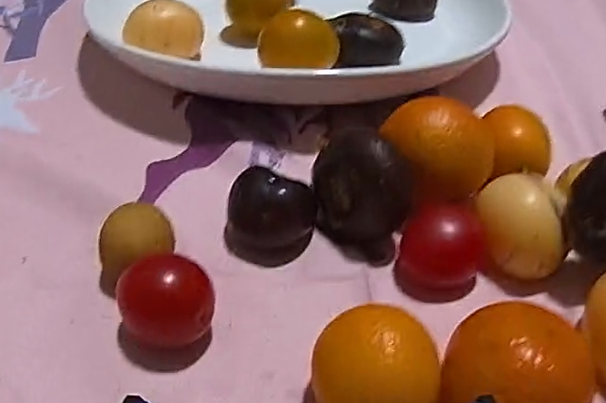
1. Keeping the orange at column 514, row 350 visible while masking the red tomato at column 166, row 293, from which side of the image should a card slide in: right or left?
left
2. Numbering them 1 and 2 from the left in this photo, which gets number 1, the red tomato at column 166, row 293 or the orange at column 514, row 350?
the red tomato
